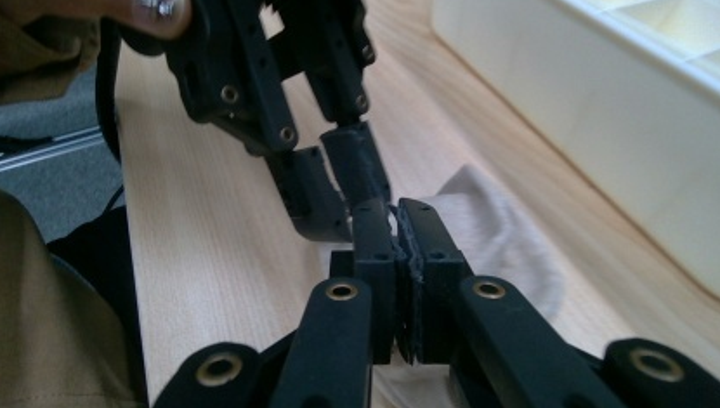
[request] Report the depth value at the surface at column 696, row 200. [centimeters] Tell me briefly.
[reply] Somewhere near 15.4 cm.
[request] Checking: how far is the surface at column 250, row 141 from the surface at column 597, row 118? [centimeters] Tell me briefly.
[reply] About 16.5 cm.
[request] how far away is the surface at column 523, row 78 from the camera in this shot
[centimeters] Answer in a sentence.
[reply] That's 22.3 cm.
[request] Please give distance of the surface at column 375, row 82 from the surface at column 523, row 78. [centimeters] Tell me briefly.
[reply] Somewhere around 9.8 cm.
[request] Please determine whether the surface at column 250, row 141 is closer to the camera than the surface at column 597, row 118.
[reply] Yes
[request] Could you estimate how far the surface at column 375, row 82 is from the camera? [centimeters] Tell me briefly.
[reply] Approximately 26.8 cm.
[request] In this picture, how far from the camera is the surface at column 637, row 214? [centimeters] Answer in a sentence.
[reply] It's roughly 18.2 cm from the lens.
